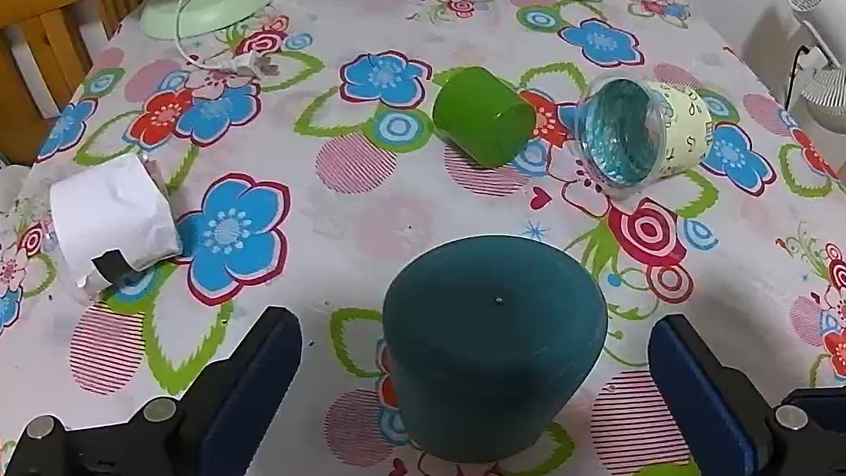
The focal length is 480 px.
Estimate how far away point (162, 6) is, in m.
0.419
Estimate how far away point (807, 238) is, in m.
0.287
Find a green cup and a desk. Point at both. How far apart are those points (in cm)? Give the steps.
Green cup: at (483, 117), depth ≈ 27.9 cm
Desk: at (813, 261), depth ≈ 27.2 cm
Gap in the image plane ≈ 25.6 cm
Depth gap = 27.9 - 27.2 = 0.7 cm
Straight-line distance = √(gap in the image plane² + depth gap²) = √(25.6² + 0.7²) = 25.6 cm
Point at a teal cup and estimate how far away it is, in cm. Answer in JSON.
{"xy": [494, 346], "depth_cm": 11.4}
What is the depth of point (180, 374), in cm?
19.5
